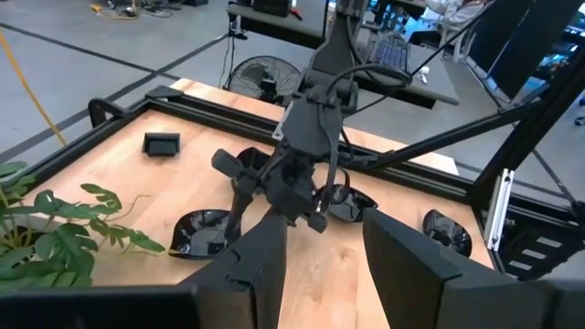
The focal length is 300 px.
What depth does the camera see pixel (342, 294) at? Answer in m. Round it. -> 0.4
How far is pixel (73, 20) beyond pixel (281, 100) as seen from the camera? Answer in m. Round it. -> 1.2
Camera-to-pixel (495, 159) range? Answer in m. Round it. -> 0.6
